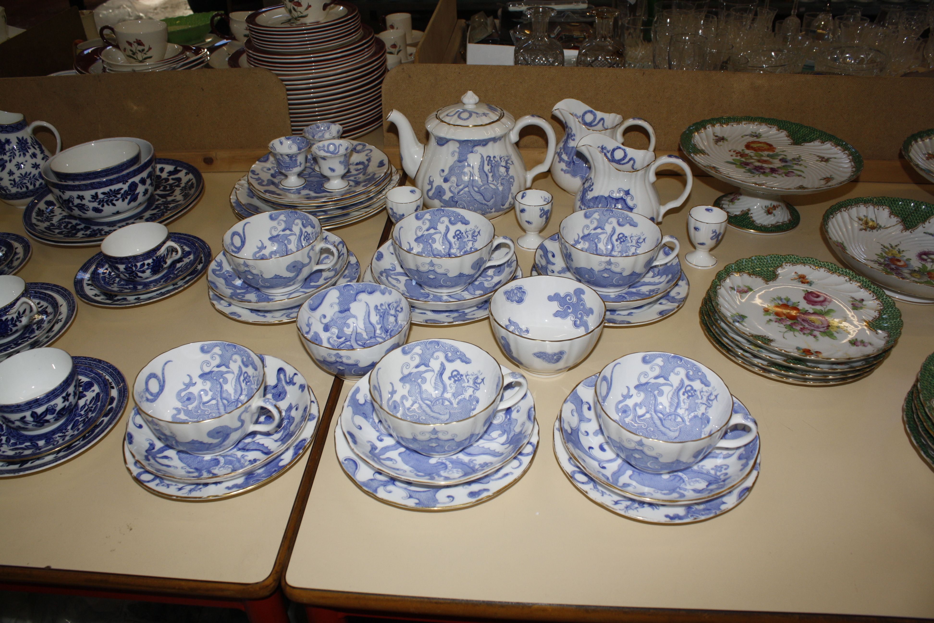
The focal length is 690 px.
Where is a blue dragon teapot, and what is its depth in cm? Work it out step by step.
Location: (471, 156)
Edges: (400, 150), (549, 162)
Apparent size = √((549 - 400)² + (162 - 150)²) = 149 px
Real size ≈ 19.6 cm
Depth = focal length × real size / apparent size = 690 × 19.6 / 149 = 90.8 cm
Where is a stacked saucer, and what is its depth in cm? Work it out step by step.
Location: (439, 448)
Edges: (334, 445), (534, 415)
Apparent size = √((534 - 334)² + (445 - 415)²) = 202 px
Real size ≈ 17.7 cm
Depth = focal length × real size / apparent size = 690 × 17.7 / 202 = 60.5 cm
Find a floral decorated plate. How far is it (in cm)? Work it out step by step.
Location: (805, 307)
Edges: (710, 287), (900, 330)
Apparent size = √((900 - 710)² + (330 - 287)²) = 195 px
Real size ≈ 21.6 cm
Depth = focal length × real size / apparent size = 690 × 21.6 / 195 = 76.4 cm
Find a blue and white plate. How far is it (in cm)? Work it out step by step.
Location: (647, 507)
Edges: (558, 462), (733, 507)
Apparent size = √((733 - 558)² + (507 - 462)²) = 181 px
Real size ≈ 15.0 cm
Depth = focal length × real size / apparent size = 690 × 15.0 / 181 = 57.2 cm
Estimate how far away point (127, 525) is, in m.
0.588
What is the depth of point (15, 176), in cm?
99.0
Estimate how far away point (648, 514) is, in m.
0.562
